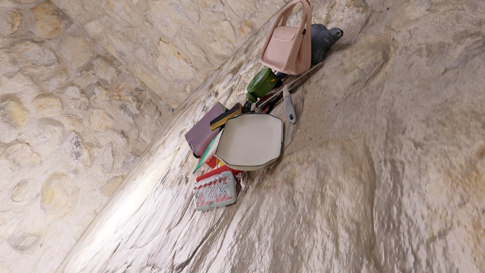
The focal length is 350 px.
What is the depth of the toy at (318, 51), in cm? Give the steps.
Edge pixels: (323, 25), (280, 79)
Actual size ≈ 22.5 cm
Size in pixels = √((323 − 280)² + (79 − 25)²) = 69 px
Distance from the camera = focal length × actual size ÷ size in pixels = 350 × 22.5 ÷ 69 = 114.1 cm
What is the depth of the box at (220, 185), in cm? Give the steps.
Edge pixels: (193, 188), (236, 188)
Actual size ≈ 11.7 cm
Size in pixels = 236 − 193 = 43 px
Distance from the camera = focal length × actual size ÷ size in pixels = 350 × 11.7 ÷ 43 = 95.2 cm
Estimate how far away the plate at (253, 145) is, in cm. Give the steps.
Edge pixels: (217, 144), (282, 144)
Actual size ≈ 16.9 cm
Size in pixels = 282 − 217 = 65 px
Distance from the camera = focal length × actual size ÷ size in pixels = 350 × 16.9 ÷ 65 = 91.0 cm
